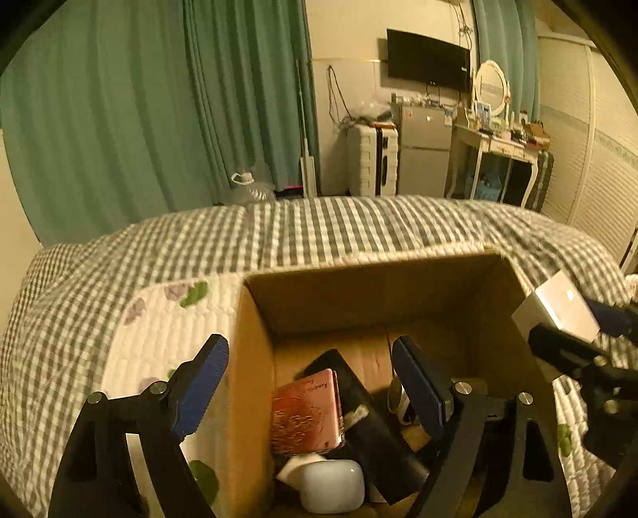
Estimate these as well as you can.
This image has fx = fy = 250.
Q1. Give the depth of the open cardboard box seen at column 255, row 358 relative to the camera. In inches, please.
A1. Depth: 6.5 in.

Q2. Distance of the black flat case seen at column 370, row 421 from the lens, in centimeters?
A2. About 15.3 cm from the camera.

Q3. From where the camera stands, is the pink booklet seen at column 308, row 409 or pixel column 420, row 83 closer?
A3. Looks like the pink booklet seen at column 308, row 409.

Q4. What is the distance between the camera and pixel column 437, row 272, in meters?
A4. It's roughly 0.176 m from the lens.

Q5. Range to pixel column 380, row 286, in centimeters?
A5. Depth: 18.5 cm.

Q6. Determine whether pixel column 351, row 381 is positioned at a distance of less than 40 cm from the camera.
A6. yes

